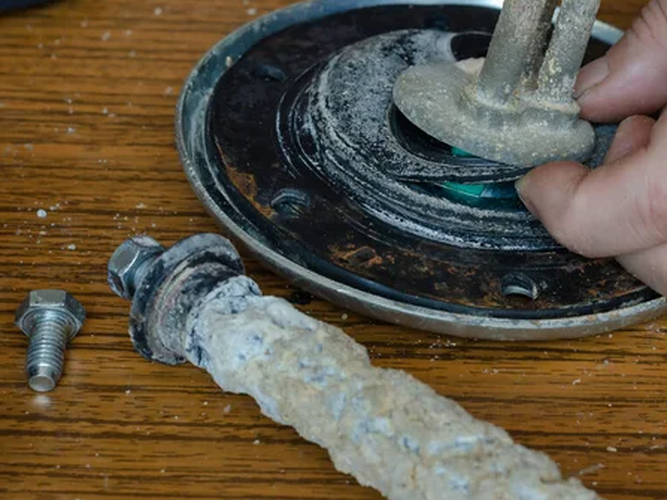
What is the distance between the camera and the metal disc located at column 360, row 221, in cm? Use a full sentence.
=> The z-distance from the camera to the metal disc located at column 360, row 221 is 36.9 cm.
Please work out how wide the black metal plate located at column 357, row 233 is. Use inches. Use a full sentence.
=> The span of the black metal plate located at column 357, row 233 from edge to edge is 3.7 in.
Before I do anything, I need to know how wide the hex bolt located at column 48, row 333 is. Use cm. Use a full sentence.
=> A grasp on the hex bolt located at column 48, row 333 requires a jaw opening of about 1.2 cm.
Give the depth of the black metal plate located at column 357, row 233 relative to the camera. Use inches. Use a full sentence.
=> The distance from the camera to the black metal plate located at column 357, row 233 is 14.4 in.
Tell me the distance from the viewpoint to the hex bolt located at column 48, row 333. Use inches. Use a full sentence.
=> In camera coordinates, the hex bolt located at column 48, row 333 has a depth of 13.5 in.
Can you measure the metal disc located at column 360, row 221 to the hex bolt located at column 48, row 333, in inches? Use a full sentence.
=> The 3D distance between the metal disc located at column 360, row 221 and the hex bolt located at column 48, row 333 comes to 2.8 in.
